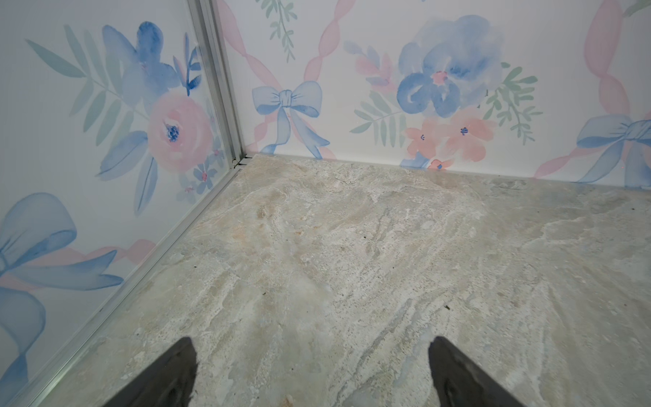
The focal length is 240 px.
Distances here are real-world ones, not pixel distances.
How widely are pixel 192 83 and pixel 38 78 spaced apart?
21.9 centimetres

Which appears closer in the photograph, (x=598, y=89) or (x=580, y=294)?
(x=580, y=294)

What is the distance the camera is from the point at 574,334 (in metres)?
0.24

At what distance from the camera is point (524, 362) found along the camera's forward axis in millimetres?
216

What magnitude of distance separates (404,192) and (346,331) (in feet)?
0.79

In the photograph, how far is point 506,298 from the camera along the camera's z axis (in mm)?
263

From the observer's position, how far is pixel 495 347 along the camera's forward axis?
0.740 feet

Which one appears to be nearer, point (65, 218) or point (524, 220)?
point (65, 218)

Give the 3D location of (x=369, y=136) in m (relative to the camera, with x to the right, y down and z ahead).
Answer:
(0.084, -0.121, 0.485)

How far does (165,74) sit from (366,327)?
42.7 cm

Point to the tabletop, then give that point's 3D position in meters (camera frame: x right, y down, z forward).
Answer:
(347,250), at (0.027, 0.056, 0.312)

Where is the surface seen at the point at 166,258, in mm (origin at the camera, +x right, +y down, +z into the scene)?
(-202, 66, 299)

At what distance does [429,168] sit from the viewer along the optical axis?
494mm

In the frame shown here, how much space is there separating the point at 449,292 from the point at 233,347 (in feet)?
0.74

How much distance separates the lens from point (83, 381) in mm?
197

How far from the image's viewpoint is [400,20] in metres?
0.38

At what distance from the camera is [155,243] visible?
0.37 metres

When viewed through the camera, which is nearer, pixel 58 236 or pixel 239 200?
pixel 58 236
